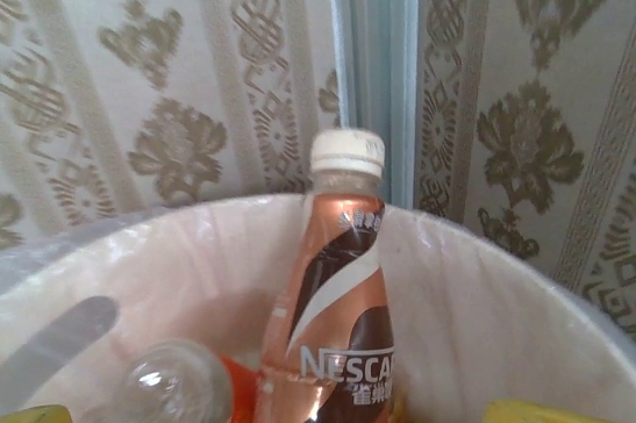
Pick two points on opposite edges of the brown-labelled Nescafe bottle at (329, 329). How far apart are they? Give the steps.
Real size ≈ 4.8 cm
Endpoints: (269, 324), (392, 336)
Size in the image = √((392 − 269)² + (336 − 324)²) = 124 px
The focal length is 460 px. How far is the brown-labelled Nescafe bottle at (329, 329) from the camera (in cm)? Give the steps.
Depth = focal length × real size / size in the image = 460 × 4.8 / 124 = 17.8 cm
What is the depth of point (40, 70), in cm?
24.9
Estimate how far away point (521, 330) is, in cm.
17.1
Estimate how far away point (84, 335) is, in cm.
24.2
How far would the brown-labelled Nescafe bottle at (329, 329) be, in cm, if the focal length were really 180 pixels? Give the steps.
Depth = focal length × real size / size in the image = 180 × 4.8 / 124 = 7.0 cm
